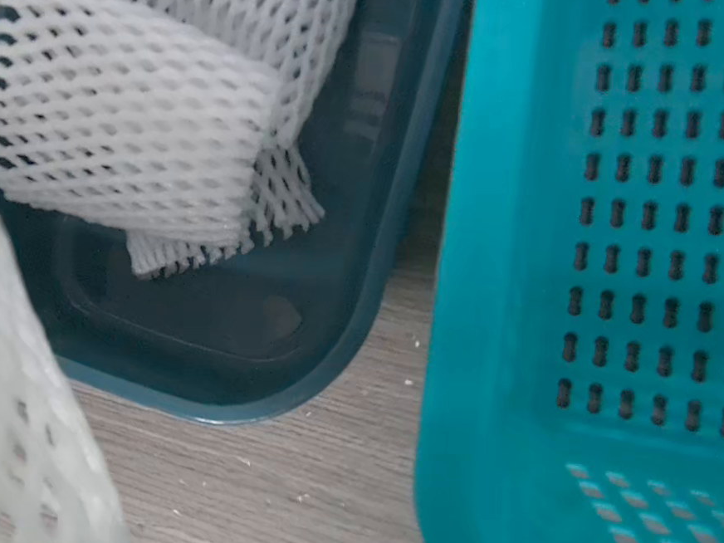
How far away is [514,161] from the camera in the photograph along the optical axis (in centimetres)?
13.0

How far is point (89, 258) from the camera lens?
0.234 metres

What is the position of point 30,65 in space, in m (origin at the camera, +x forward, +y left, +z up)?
(0.167, 0.110, 0.066)

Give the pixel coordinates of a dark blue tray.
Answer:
(191, 384)

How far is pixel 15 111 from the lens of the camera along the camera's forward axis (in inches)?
6.68

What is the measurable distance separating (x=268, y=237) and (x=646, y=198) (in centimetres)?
12.9

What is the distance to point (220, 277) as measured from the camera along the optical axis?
23.5 centimetres

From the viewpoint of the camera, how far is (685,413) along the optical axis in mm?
220

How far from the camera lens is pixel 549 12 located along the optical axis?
13.9cm

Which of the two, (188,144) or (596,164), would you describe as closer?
(188,144)

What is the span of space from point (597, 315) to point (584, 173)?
0.047 m

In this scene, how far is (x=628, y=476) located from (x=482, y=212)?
11.5 cm

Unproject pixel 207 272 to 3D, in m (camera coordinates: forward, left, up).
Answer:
(0.236, 0.067, 0.000)

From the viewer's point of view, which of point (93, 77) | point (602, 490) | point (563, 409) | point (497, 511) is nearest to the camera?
point (497, 511)

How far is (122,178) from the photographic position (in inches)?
6.99

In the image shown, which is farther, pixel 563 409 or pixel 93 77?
pixel 563 409

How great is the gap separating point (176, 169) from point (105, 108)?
3.1 cm

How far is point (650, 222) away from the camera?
233 millimetres
